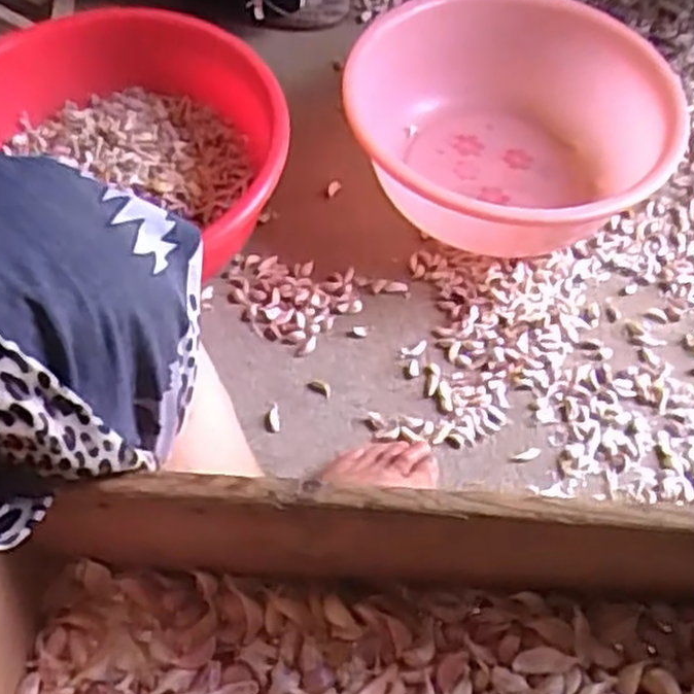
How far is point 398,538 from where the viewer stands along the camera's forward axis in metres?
0.332

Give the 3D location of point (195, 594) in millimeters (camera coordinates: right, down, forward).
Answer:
(-71, 116, 385)

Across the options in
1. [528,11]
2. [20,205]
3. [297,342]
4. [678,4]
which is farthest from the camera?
[678,4]

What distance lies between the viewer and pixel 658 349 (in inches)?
34.01

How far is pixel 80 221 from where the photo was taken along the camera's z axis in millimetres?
299

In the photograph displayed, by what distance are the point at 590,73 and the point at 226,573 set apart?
80.5 cm

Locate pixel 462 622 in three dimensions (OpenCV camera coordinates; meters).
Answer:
(0.053, 0.126, 0.372)

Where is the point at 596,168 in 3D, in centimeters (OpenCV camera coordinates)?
(29.6, -21.2, 97.4)

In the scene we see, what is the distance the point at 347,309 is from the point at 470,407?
17.0 cm

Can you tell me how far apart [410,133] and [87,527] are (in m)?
0.779

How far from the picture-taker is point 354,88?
0.962m

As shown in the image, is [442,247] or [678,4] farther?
[678,4]

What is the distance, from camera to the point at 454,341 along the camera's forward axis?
33.89 inches

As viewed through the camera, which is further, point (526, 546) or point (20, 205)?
point (526, 546)

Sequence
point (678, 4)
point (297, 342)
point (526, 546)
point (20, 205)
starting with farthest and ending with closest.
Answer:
point (678, 4), point (297, 342), point (526, 546), point (20, 205)

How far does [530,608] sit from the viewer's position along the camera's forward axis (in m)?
0.369

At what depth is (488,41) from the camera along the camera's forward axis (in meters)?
0.982

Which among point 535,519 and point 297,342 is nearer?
point 535,519

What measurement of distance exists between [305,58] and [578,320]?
0.594 m

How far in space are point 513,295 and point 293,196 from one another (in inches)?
11.20

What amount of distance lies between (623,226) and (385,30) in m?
0.355

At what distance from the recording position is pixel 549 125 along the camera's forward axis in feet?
3.363

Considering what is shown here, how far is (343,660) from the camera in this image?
0.375 m
